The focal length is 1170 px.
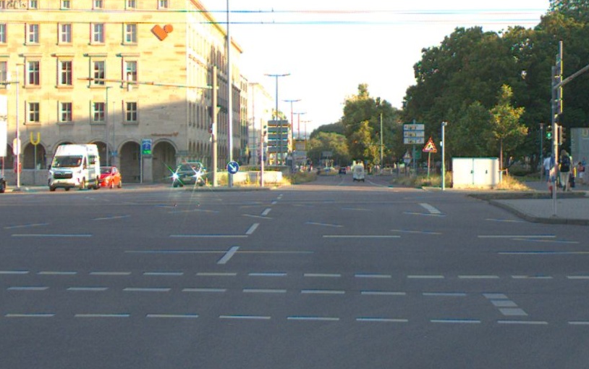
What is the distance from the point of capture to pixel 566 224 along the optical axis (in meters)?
24.8

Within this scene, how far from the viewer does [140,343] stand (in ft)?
33.7

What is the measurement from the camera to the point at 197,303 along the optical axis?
12978mm

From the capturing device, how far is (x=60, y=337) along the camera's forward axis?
10.7 meters

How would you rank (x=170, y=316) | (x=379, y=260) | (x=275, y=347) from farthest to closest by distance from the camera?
(x=379, y=260) → (x=170, y=316) → (x=275, y=347)

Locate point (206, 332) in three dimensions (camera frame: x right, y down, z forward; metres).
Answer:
(-0.81, 1.29, 10.87)

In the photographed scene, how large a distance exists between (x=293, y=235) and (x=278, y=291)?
9.22m

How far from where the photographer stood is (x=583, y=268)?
16639 millimetres

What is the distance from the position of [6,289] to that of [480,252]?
26.6ft

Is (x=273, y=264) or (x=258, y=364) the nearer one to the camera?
(x=258, y=364)

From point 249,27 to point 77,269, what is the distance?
2180 centimetres

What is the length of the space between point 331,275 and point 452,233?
7753 millimetres

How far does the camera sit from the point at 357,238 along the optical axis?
73.9 ft

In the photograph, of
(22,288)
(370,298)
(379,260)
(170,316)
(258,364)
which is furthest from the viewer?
(379,260)

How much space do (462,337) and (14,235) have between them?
15.1 m

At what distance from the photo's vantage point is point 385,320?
11711mm

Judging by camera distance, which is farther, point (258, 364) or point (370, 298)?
point (370, 298)

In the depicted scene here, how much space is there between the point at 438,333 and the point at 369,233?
13023mm

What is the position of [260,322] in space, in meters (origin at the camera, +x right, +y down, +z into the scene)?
(-0.33, 1.28, 11.48)

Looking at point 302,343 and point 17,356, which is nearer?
point 17,356

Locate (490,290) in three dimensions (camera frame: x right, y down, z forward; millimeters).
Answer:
(2418, 1245, 14342)

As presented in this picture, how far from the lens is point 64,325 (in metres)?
11.4

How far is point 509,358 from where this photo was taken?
31.8 feet
